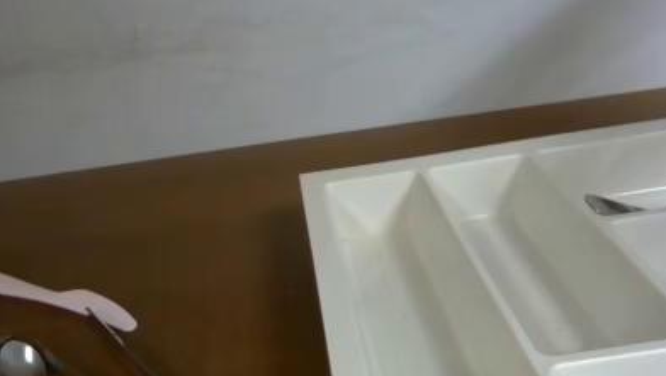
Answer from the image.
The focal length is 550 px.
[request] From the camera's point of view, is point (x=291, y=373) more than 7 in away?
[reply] Yes
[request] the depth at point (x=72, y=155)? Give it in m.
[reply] Approximately 0.612 m.
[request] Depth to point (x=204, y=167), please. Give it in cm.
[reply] Maybe 58.9 cm.
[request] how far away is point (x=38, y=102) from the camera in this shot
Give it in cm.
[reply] Roughly 58.3 cm.
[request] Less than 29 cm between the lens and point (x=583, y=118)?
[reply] No
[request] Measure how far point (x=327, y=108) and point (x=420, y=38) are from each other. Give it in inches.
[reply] That's roughly 4.8 in.
